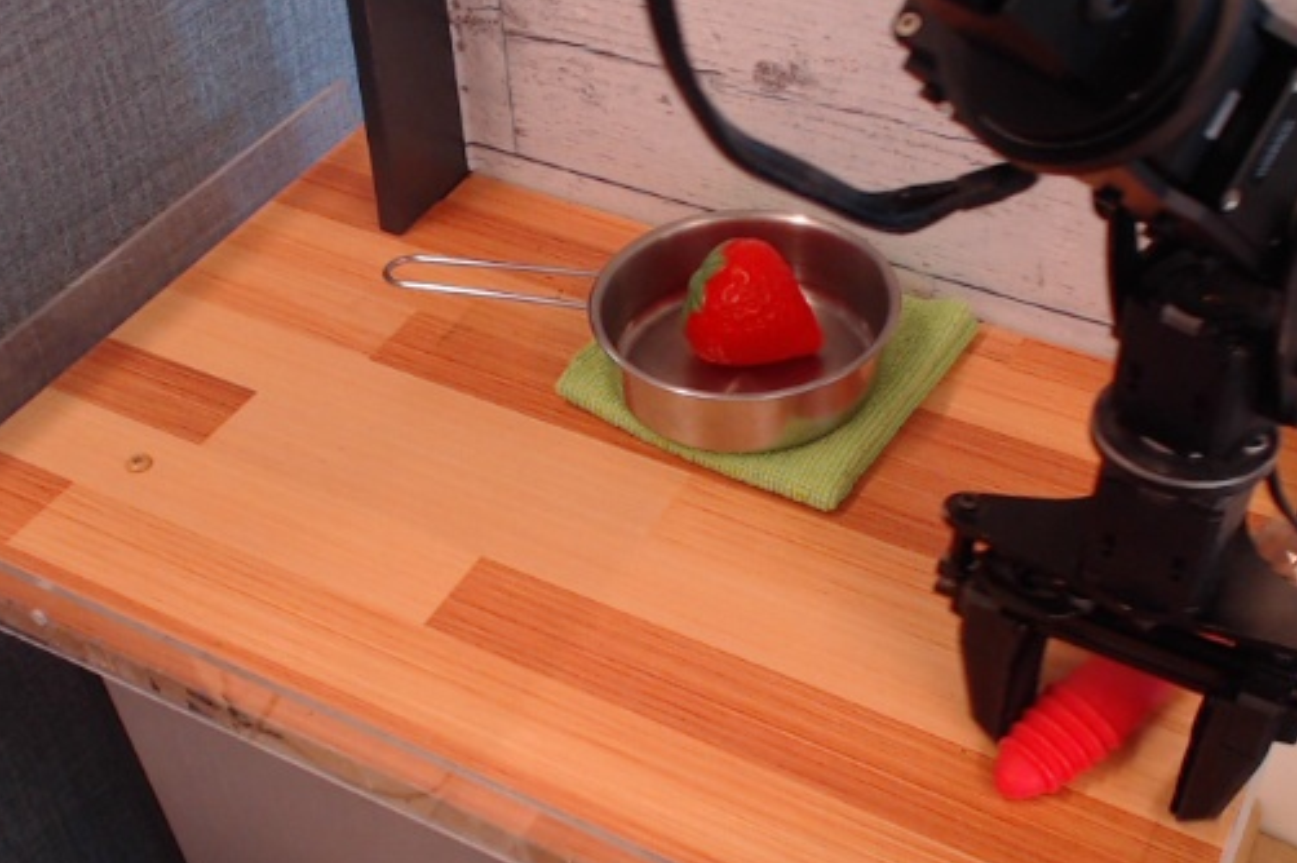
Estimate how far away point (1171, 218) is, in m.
0.27
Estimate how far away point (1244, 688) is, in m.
0.37
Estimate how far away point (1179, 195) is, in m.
0.27
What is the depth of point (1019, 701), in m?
0.43
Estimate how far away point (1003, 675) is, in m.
0.40
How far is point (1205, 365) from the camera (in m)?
0.32
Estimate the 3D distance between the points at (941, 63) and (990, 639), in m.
0.17
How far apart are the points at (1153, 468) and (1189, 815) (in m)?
0.11
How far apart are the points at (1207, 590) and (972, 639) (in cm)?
6.0
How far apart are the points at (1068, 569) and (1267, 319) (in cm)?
8.4
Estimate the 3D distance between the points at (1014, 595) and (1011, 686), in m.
0.03
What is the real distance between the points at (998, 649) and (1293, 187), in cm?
15.4
